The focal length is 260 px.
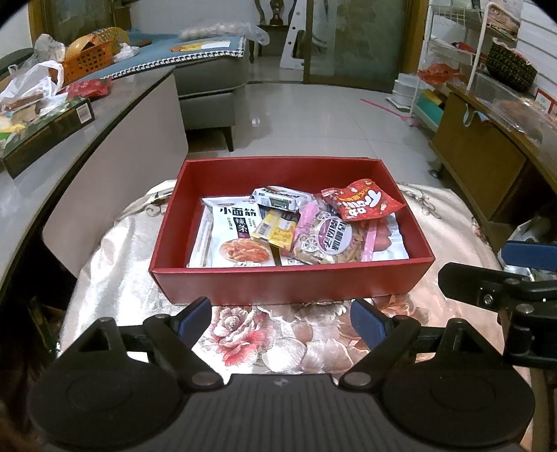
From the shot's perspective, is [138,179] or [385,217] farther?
[138,179]

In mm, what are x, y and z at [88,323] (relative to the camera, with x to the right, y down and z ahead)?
(-235, 101, 241)

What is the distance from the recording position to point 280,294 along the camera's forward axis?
0.26 meters

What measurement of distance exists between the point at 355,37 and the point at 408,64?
0.41 meters

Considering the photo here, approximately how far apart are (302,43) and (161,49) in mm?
1424

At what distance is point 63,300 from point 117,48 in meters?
1.08

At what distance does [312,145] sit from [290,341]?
2.987 ft

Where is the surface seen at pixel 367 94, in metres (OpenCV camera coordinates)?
(0.591, -0.998, 1.489)

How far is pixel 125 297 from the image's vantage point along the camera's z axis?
0.872ft

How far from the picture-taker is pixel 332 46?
1.40 meters

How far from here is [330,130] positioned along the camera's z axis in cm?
109.9

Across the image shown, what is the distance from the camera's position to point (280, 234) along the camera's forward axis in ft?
0.94

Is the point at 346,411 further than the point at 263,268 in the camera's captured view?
No

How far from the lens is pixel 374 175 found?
14.22 inches

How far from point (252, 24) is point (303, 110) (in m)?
0.54

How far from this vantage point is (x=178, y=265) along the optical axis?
271 millimetres

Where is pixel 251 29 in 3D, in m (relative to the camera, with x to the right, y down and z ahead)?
(-0.133, -0.978, 0.894)

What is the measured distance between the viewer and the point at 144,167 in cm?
47.8

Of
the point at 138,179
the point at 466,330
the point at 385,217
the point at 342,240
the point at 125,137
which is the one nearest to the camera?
the point at 466,330

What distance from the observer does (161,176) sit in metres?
0.57

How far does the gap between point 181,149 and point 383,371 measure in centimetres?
78.3

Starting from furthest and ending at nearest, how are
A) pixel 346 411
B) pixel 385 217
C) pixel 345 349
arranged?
pixel 385 217
pixel 345 349
pixel 346 411
